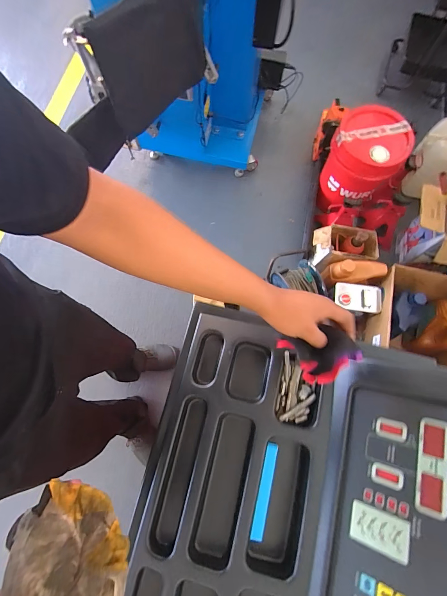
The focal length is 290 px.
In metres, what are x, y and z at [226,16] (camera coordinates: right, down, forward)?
(0.011, -0.972, 1.014)

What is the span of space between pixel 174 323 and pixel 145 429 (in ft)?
1.49

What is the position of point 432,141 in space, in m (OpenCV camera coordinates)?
(0.933, -0.701, 1.310)

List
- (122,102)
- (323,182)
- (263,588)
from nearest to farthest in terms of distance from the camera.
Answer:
(263,588)
(122,102)
(323,182)

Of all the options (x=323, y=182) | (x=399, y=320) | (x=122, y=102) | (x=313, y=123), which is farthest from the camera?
(x=313, y=123)

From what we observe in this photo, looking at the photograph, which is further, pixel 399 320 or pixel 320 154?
pixel 320 154

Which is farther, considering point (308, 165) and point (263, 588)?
point (308, 165)

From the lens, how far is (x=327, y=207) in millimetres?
1382

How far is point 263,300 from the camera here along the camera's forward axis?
0.38 meters

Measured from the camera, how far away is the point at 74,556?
0.31 metres

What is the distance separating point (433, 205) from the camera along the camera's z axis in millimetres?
1077

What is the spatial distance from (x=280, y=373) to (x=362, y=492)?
0.21m

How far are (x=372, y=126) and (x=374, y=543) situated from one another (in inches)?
52.04

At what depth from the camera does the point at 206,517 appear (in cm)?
52.2

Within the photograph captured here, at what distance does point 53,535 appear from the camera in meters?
0.32

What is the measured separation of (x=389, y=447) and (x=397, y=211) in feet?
3.66

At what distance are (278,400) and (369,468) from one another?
169 millimetres

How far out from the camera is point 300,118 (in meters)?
1.57

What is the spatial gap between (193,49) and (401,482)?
1120 mm

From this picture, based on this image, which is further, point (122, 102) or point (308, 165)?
point (308, 165)

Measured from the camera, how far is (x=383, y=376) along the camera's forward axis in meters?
0.48

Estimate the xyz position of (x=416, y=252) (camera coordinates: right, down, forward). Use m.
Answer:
(0.814, -0.192, 1.236)

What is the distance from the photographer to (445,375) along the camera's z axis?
430 mm
